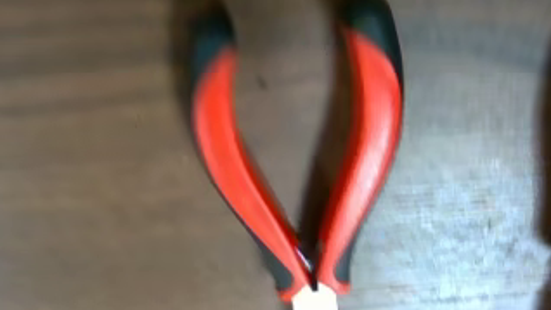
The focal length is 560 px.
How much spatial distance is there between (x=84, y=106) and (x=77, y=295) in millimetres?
62

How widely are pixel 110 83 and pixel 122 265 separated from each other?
0.184 feet

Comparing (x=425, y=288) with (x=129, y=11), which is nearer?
(x=129, y=11)

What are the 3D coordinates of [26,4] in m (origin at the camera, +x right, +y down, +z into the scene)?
(-0.059, -0.035, 0.129)

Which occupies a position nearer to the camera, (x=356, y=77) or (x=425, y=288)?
(x=356, y=77)

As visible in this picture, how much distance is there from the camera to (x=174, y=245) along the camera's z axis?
16.1cm

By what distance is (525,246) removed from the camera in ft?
0.565

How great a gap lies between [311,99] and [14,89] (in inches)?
2.95

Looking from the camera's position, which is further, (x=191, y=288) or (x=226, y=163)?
(x=191, y=288)

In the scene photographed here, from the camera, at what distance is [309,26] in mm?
137

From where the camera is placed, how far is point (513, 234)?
0.170 m

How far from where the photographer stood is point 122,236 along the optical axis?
158mm

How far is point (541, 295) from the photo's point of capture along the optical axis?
18.1cm

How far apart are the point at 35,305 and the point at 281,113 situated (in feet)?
0.316

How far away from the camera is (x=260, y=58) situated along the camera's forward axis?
0.139 meters

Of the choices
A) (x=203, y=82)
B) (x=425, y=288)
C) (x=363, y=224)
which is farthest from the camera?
(x=425, y=288)

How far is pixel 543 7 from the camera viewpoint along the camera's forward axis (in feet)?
0.460

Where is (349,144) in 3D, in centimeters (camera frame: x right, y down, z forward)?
(1.9, -0.3, 14.7)

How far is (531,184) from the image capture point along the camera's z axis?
0.162m

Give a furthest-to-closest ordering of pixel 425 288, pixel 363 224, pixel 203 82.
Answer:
pixel 425 288 > pixel 363 224 > pixel 203 82

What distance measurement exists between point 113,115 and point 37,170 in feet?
0.089

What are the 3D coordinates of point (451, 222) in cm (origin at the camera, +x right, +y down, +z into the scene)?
(5.1, 2.0, 16.6)
